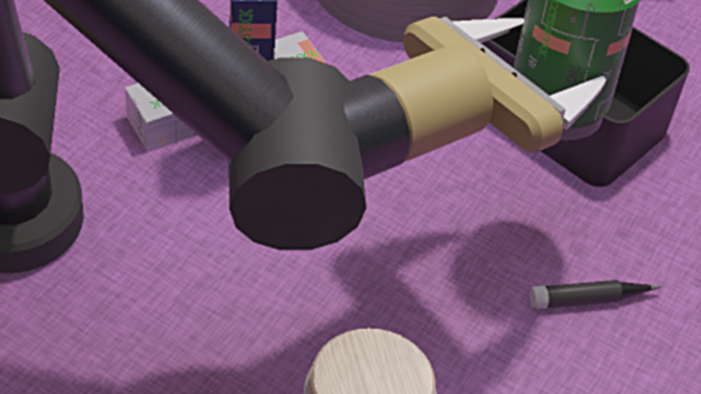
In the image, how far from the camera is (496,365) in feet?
3.502

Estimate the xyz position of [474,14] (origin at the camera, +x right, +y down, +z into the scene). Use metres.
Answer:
(0.119, -0.175, 1.303)

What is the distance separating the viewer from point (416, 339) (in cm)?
107.7

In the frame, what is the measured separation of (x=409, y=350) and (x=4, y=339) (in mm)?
341

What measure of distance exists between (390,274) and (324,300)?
6.1cm

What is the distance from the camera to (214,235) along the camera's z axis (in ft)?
3.701

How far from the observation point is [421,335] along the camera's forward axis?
108.0cm

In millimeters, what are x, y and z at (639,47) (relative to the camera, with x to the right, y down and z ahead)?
(259, -134, 1224)

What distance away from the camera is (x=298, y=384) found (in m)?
1.040

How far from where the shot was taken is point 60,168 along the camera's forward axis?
111.6cm

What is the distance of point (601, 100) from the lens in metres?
1.013

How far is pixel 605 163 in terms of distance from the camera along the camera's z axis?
1.175m

